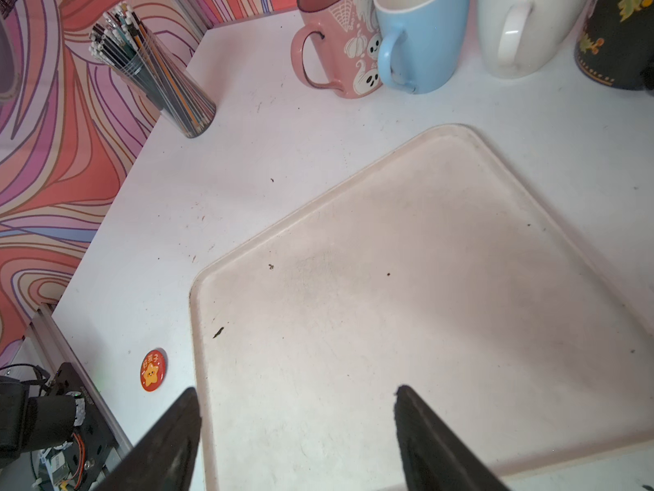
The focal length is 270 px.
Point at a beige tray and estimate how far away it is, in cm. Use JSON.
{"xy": [421, 280], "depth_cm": 25.6}
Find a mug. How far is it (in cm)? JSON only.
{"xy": [424, 28], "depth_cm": 24.9}
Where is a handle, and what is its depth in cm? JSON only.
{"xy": [516, 24], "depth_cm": 20.5}
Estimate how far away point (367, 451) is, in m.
0.232
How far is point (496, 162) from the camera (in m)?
0.251
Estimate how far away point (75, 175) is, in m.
0.595
